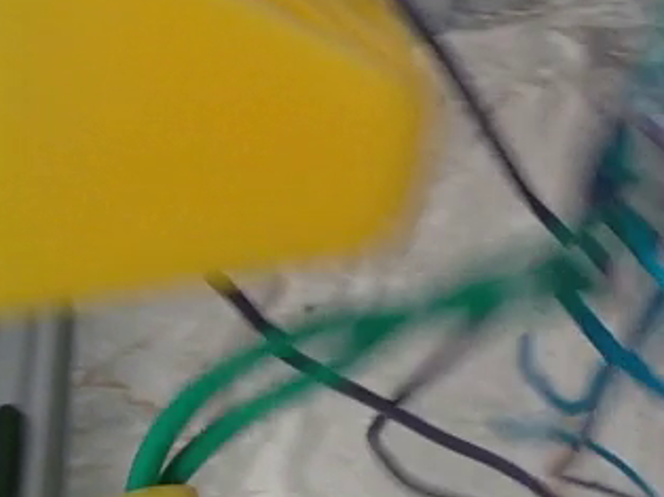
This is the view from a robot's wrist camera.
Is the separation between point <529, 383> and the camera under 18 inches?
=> yes
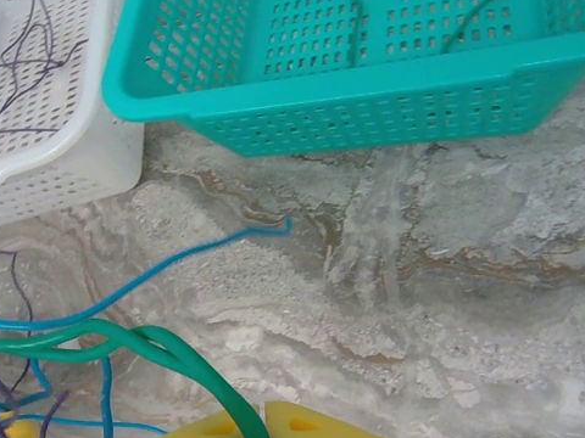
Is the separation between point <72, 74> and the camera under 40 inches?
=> yes
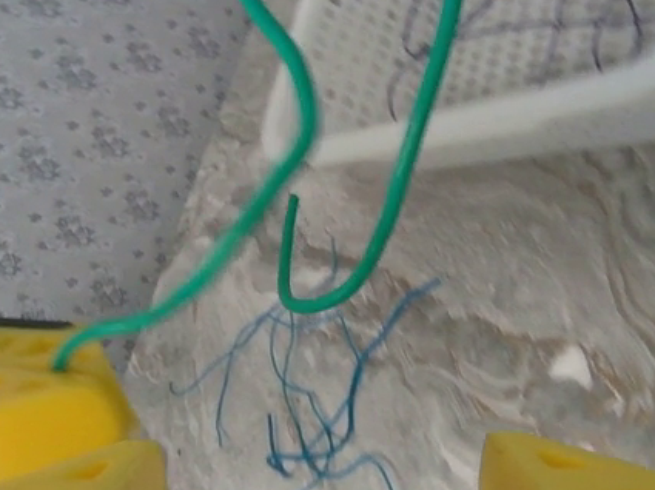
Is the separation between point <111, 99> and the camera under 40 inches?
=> yes
